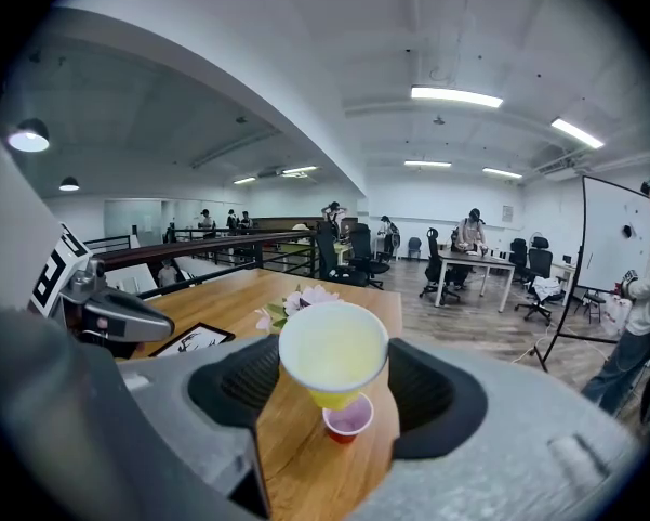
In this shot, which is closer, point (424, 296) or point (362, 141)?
point (424, 296)

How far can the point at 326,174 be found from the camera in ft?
17.865

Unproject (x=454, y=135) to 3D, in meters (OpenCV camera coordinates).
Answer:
(3.059, -2.951, 2.618)

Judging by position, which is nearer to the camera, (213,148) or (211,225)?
(213,148)

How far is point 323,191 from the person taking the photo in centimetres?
563.3

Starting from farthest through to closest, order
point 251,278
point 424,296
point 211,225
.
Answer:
point 211,225, point 424,296, point 251,278

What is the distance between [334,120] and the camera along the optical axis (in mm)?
2299

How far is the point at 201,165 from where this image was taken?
14.499 feet

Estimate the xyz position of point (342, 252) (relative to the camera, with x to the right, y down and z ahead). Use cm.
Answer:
(27.9, -12.2, 260.8)

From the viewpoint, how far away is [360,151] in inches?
156.84

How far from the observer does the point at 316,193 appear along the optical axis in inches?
225.89

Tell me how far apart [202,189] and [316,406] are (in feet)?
23.324

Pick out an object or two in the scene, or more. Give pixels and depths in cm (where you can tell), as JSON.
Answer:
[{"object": "small pink cup", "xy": [348, 420]}, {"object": "yellow cup", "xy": [334, 357], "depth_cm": 9.2}]

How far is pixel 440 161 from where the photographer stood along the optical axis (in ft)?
10.659

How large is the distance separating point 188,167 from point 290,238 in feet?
19.438

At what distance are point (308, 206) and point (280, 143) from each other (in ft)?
8.233

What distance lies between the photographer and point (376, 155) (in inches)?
165.38

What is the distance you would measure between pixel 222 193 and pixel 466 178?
879.1 cm
